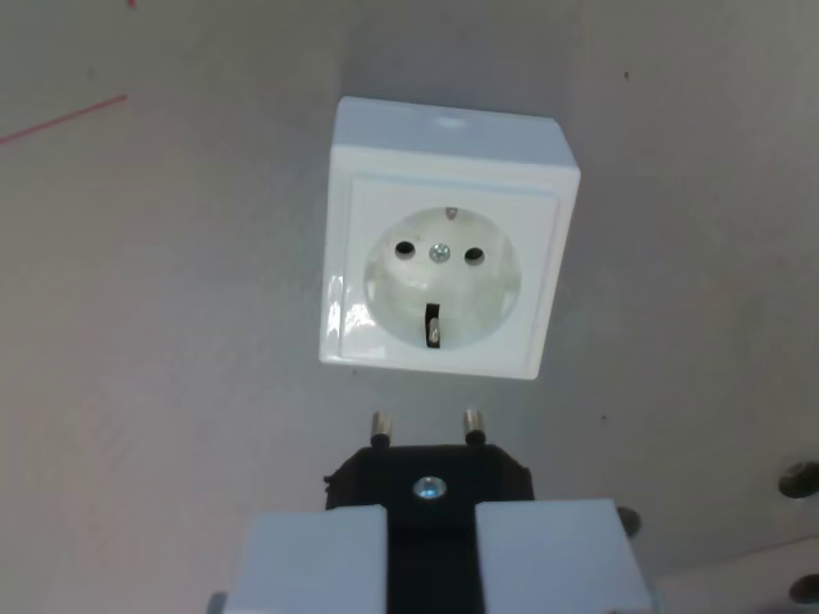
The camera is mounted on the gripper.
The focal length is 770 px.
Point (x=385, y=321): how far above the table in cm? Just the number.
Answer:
4.9
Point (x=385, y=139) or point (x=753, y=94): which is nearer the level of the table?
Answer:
point (x=753, y=94)
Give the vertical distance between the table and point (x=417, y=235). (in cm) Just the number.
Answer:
3.5
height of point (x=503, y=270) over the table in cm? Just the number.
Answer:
4.2
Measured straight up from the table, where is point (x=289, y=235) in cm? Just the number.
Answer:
0.0
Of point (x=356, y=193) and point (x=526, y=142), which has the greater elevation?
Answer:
point (x=356, y=193)
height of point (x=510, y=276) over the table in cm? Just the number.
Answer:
4.6
